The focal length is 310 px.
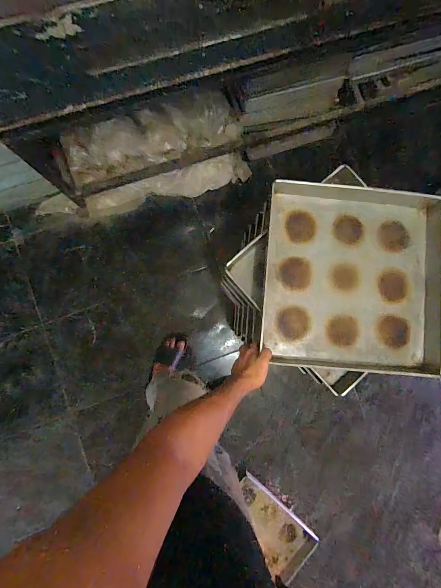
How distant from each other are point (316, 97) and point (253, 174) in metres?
0.379

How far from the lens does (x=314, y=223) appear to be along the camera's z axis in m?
0.751

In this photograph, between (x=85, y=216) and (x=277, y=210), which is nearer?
(x=277, y=210)

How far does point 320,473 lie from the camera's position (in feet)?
4.541

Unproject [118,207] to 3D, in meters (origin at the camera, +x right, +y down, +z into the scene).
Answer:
(-0.437, -0.374, 1.346)

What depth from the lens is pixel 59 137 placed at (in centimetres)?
106.0

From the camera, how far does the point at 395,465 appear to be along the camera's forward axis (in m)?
1.423

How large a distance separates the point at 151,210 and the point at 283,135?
66.3 cm

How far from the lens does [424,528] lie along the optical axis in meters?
1.470

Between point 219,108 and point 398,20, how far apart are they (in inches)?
24.36

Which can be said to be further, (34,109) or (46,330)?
(46,330)

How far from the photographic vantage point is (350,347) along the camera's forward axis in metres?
0.725

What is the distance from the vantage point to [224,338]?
1381 mm

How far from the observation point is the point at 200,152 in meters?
1.302

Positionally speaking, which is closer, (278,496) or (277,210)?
(277,210)

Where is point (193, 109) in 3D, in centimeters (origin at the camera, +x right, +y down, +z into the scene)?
(-10.0, -69.8, 116.4)

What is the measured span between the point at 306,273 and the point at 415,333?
29.1 cm

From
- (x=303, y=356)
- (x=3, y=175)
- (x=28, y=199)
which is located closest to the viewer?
(x=303, y=356)

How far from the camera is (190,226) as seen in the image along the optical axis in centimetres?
147.9

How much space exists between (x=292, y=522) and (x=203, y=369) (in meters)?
0.750

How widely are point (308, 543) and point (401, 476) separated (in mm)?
555

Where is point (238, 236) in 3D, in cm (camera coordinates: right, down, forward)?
(8.9, -28.0, 151.7)

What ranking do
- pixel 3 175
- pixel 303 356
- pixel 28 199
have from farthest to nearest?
pixel 28 199 → pixel 3 175 → pixel 303 356
